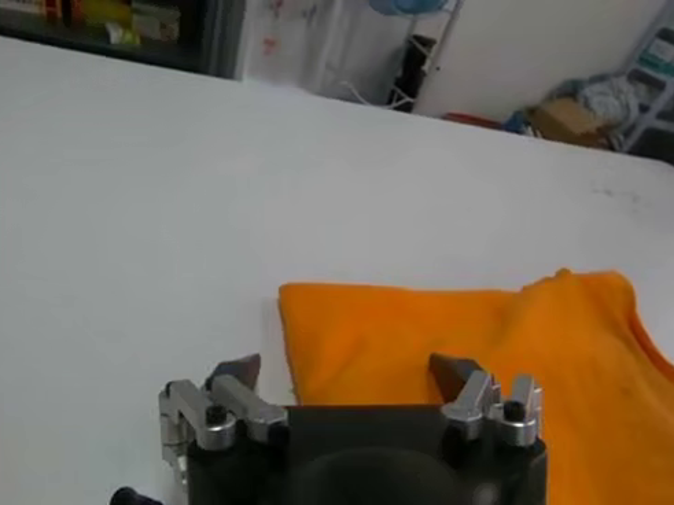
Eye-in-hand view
- the point at <280, 66> depth from viewpoint: 58.1 inches
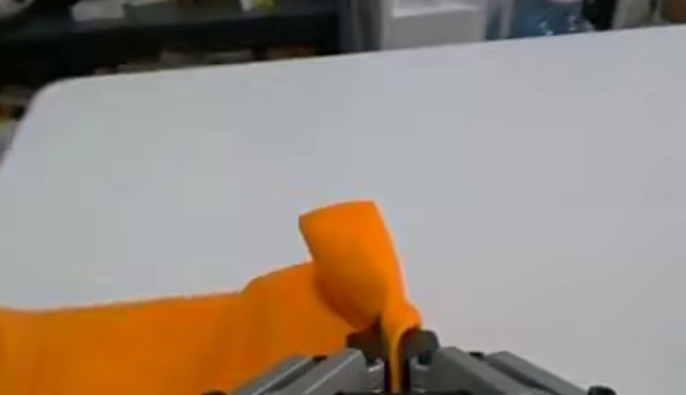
- the cloth at <125, 381> depth from viewpoint: 11.8 inches
